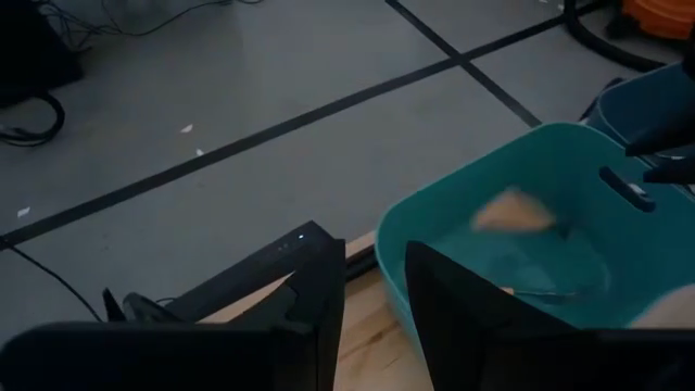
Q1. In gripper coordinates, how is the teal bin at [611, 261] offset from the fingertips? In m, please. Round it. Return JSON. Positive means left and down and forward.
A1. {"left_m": -0.28, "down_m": 0.14, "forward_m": 0.24}

